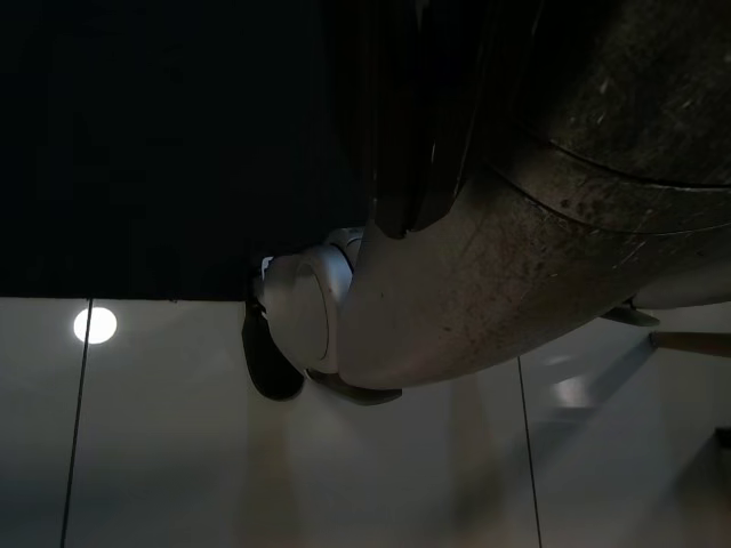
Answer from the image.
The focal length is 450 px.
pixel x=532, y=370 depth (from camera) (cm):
67.6
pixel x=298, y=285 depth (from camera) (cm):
26.9
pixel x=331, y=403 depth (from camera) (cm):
56.5
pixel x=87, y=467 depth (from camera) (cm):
47.5
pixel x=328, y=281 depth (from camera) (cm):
23.5
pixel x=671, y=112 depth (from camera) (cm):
7.0
